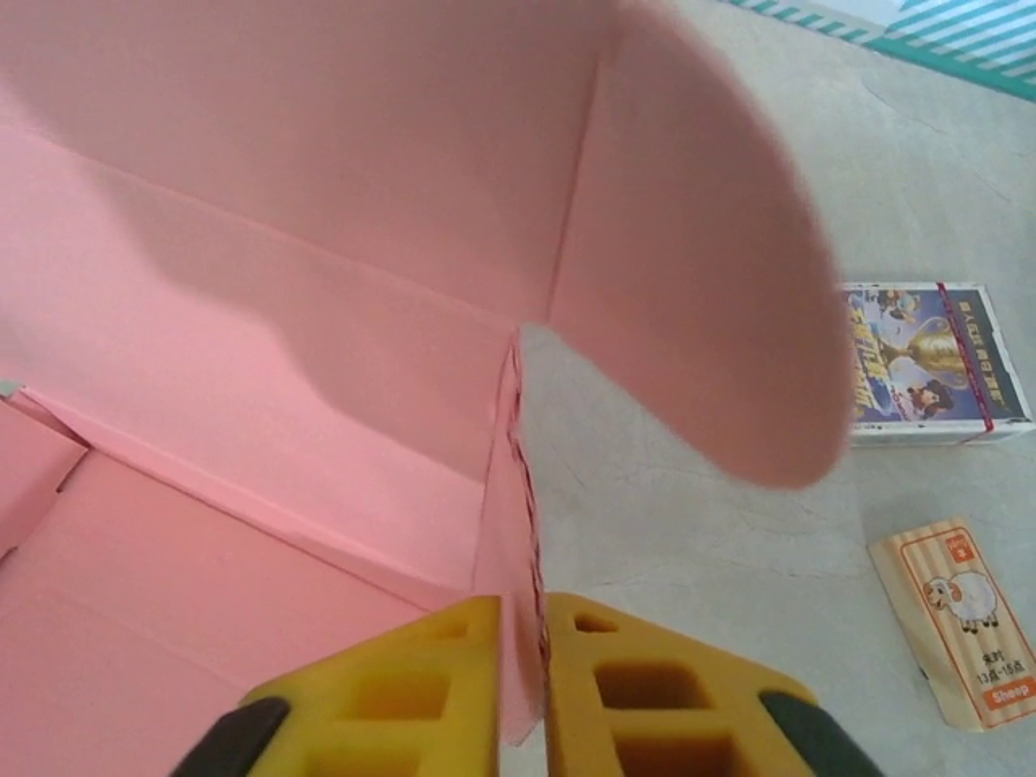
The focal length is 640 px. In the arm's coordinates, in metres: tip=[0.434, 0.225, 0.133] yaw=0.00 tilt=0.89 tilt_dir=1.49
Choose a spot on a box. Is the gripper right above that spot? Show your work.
Box: at (936, 381)
Going straight down, the gripper lands at: (483, 656)
Offset right in the picture ≈ 0.160 m
Offset up in the picture ≈ 0.089 m
Picture right, in the arm's axes = (cos(yaw), sin(yaw)) = (cos(0.00), sin(0.00)) = (1.000, 0.000)
Picture up, in the arm's axes = (-sin(yaw), cos(yaw)) = (0.000, 1.000)
Move = offset right × picture right + offset up × picture up = 0.160 × (1.000, 0.000) + 0.089 × (0.000, 1.000) = (0.160, 0.089) m
Target = tip + move = (0.434, 0.225) + (0.160, 0.089) = (0.594, 0.314) m
Distance to move = √(0.160² + 0.089²) = 0.183 m
Lined up (within 0.02 m)? 0.183 ≥ 0.02, so no
